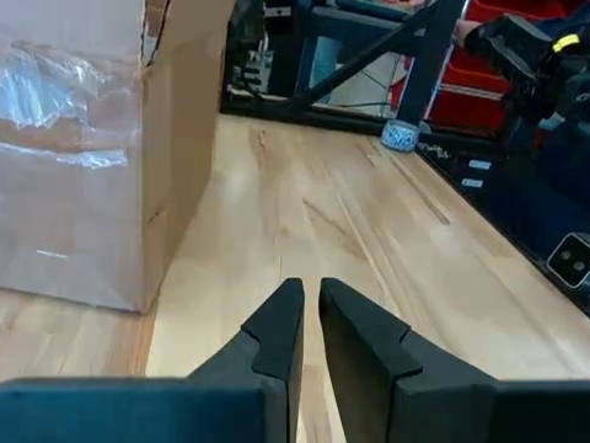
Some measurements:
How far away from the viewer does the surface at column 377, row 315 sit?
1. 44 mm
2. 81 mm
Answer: 2
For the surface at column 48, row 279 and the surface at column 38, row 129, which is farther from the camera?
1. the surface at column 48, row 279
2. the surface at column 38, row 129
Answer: 1
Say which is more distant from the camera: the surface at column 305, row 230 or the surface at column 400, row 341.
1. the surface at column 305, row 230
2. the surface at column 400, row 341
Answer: 1
